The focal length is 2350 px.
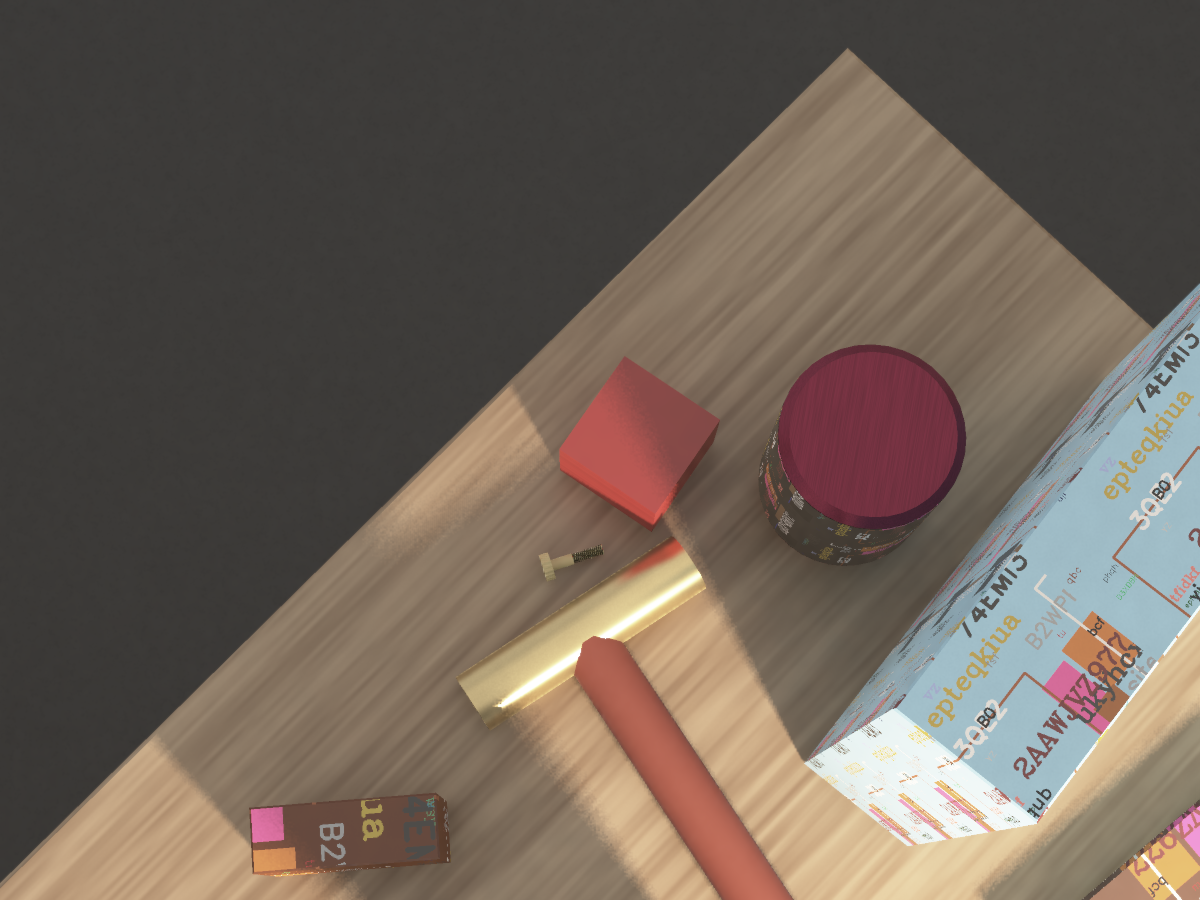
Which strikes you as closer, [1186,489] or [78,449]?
[1186,489]

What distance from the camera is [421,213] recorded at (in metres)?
2.013

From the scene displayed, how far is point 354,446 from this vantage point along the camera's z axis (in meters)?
1.974

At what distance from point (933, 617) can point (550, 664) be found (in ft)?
0.574

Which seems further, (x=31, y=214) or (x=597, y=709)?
(x=31, y=214)

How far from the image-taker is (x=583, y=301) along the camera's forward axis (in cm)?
199.9

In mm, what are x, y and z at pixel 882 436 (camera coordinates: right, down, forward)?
(110, -5, 920)

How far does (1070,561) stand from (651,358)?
338 mm

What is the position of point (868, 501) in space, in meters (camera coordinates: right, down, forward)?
(0.104, 0.020, 0.915)

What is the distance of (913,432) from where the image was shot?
0.921 m

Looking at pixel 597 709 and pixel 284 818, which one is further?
pixel 597 709

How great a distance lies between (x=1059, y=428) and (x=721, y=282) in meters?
0.162

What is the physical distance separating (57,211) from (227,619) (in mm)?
383

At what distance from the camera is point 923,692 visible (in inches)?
28.55

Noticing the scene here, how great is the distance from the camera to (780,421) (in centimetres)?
92.5

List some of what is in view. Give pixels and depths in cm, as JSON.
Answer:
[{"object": "cube", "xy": [638, 443], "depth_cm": 98.2}, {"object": "bolt", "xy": [566, 560], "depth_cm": 101.2}]

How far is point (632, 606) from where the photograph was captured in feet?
3.252

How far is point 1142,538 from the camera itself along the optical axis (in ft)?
2.411
